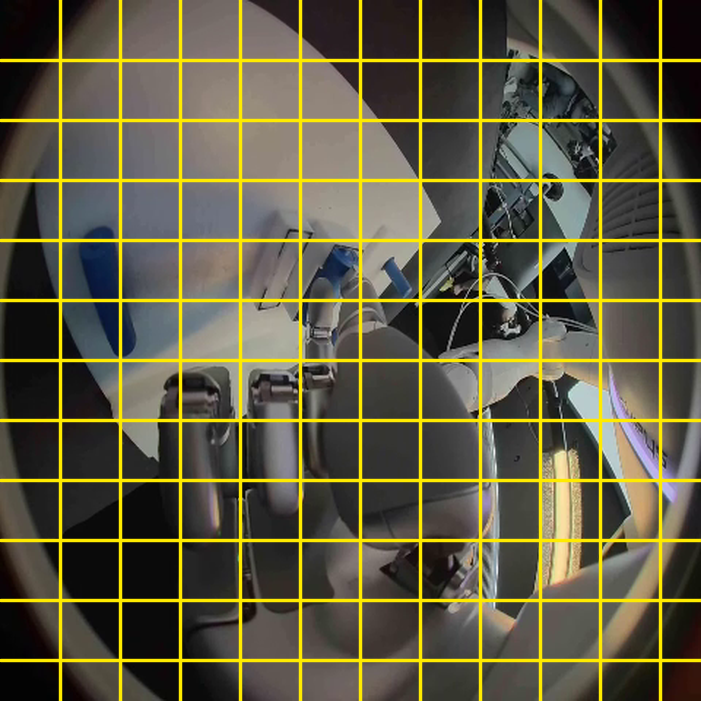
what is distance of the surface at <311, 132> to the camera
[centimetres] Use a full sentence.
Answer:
Along the camera's viewing axis, the surface at <311, 132> is 6.8 centimetres out.
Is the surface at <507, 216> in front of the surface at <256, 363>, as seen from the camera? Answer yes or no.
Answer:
No
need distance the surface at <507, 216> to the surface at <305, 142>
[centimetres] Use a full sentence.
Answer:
distance from the surface at <507, 216> to the surface at <305, 142> is roughly 164.5 centimetres
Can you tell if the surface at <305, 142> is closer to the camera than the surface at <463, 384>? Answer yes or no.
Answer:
Yes
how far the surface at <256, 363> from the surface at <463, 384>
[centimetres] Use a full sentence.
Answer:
Going straight from the surface at <256, 363> to the surface at <463, 384> covers 35.0 centimetres.
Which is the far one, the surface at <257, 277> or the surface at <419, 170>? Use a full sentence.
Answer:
Measured from the camera, the farther of the surface at <257, 277> and the surface at <419, 170> is the surface at <419, 170>.
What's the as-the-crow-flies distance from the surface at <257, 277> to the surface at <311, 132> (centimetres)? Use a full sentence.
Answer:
The straight-line distance between the surface at <257, 277> and the surface at <311, 132> is 7.4 centimetres.
